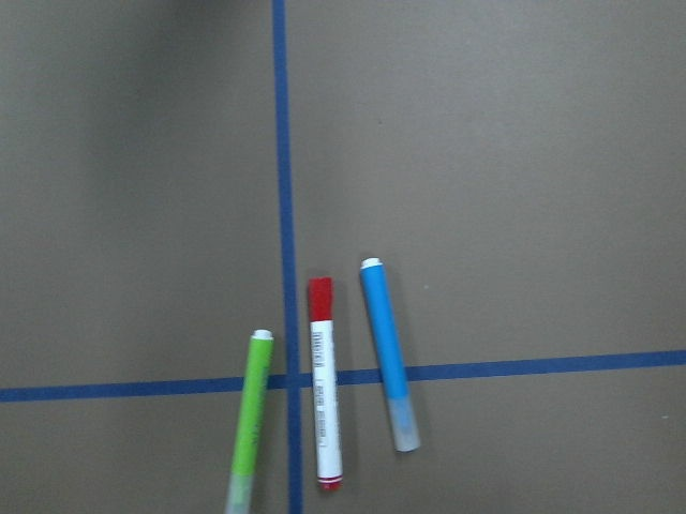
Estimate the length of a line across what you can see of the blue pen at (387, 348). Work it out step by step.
Real size ≈ 13.4 cm
Edge pixels: (369, 258), (408, 450)
Apparent size = √((408 - 369)² + (450 - 258)²) = 196 px
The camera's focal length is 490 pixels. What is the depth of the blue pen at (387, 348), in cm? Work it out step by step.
Depth = focal length × real size / apparent size = 490 × 13.4 / 196 = 33.5 cm
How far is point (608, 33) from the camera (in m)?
0.366
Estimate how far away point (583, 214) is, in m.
0.353
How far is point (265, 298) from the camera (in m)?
0.364
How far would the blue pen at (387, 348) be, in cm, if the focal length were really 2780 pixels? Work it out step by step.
Depth = focal length × real size / apparent size = 2780 × 13.4 / 196 = 190.1 cm
